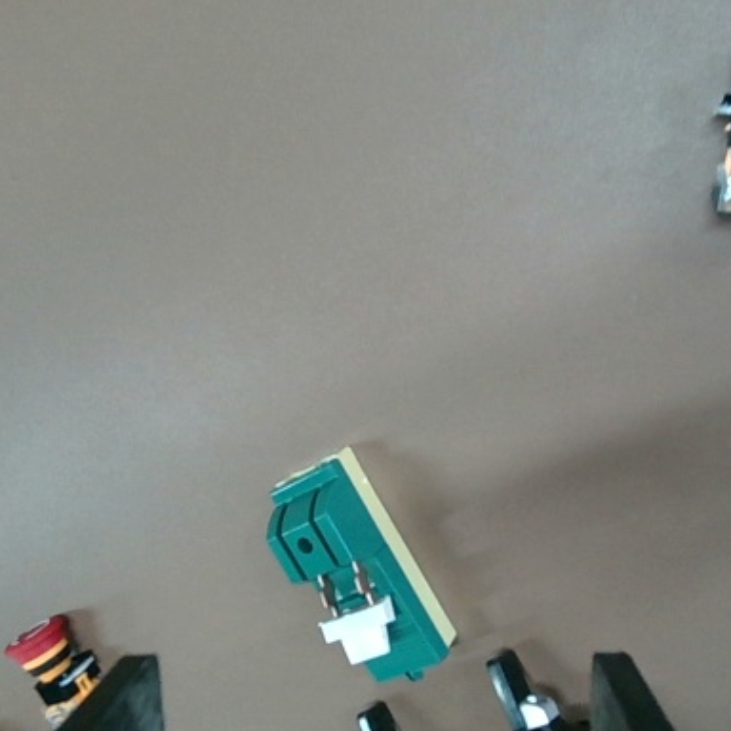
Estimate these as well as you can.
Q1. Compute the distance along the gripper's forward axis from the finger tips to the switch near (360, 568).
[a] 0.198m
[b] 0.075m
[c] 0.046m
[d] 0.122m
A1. [a]

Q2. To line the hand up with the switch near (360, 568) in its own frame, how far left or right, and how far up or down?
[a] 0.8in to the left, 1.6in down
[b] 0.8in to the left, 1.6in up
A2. [a]

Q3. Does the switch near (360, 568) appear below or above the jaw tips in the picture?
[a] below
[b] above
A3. [b]

